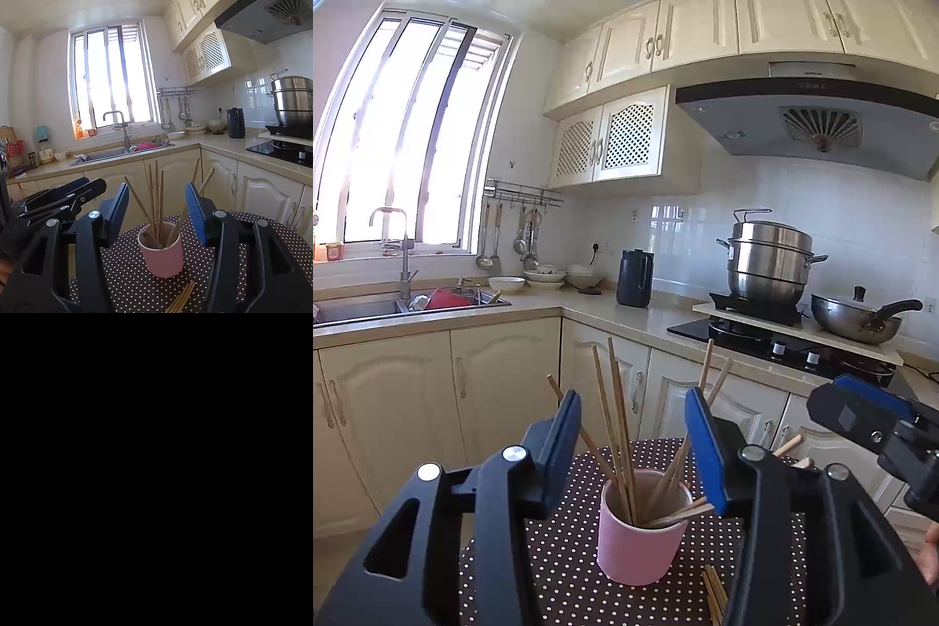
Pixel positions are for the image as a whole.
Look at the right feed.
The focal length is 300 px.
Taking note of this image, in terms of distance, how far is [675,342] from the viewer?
77.4cm

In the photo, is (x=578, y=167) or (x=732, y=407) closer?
(x=732, y=407)

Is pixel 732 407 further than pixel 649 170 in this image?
No

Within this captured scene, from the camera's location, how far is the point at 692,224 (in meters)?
1.34

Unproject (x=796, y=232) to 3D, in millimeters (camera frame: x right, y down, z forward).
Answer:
(504, -243, 759)

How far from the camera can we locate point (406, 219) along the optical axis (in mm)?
880

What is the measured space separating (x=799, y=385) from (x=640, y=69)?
1.26 meters

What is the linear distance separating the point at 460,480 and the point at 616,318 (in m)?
0.92

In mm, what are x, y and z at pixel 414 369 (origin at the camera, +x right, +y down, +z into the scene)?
(-598, 154, 673)

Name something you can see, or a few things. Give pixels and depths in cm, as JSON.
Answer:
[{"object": "dark polka-dot cloth", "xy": [556, 568], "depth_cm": 21.4}, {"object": "wok", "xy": [858, 318], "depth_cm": 58.5}, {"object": "sink", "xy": [387, 307], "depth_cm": 85.6}, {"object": "pink cup", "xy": [639, 544], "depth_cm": 18.6}, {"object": "steamer pot", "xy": [771, 259], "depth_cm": 78.5}, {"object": "dark kettle", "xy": [635, 278], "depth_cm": 117.2}]

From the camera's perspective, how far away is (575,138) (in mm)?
1347

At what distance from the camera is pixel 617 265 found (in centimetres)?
166.2

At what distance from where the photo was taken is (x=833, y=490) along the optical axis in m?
0.06

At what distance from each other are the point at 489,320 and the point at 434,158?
94.9cm

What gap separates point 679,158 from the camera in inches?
43.83

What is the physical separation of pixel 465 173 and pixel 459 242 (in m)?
0.36

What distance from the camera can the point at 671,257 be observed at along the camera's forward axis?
1.44 m

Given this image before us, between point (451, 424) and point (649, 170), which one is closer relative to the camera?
point (451, 424)
